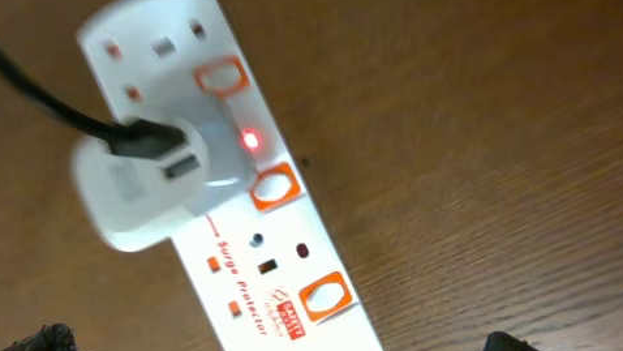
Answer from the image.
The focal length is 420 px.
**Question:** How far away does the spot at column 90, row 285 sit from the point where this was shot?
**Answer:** 213 millimetres.

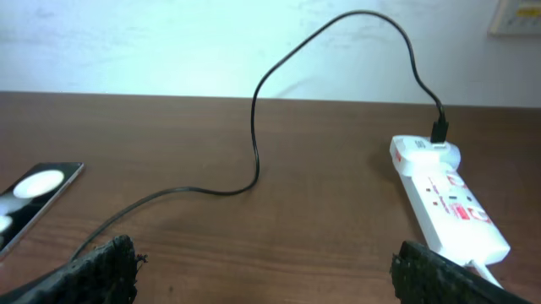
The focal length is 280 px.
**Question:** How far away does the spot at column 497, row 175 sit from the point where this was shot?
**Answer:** 373 millimetres.

